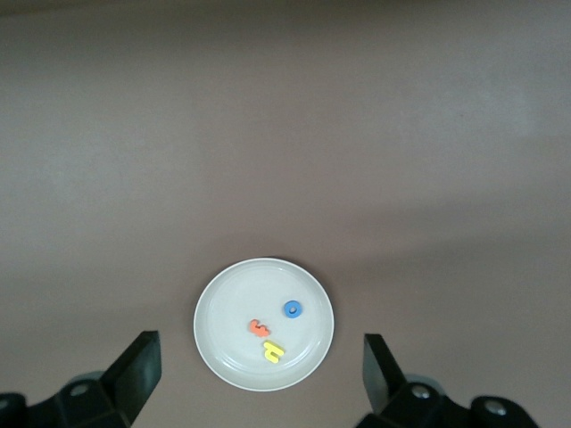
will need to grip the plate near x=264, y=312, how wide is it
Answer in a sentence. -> The physical width of the plate near x=264, y=312 comes out to 19.8 cm.
